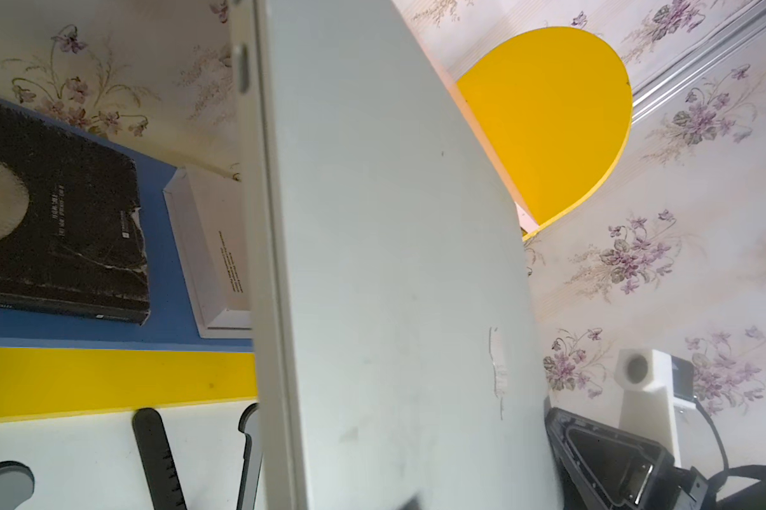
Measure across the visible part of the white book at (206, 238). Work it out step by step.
Physical span ≈ 15.6 cm
Edges: (202, 169), (212, 337)
Apparent span = √((212 - 202)² + (337 - 169)²) = 168 px
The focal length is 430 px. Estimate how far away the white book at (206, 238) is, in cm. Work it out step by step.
Depth = focal length · physical span / apparent span = 430 · 15.6 / 168 = 39.9 cm
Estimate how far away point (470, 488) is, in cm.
12.2
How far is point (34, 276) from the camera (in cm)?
27.8
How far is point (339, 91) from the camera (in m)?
0.09
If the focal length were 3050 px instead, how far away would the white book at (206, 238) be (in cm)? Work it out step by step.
Depth = focal length · physical span / apparent span = 3050 · 15.6 / 168 = 283.2 cm
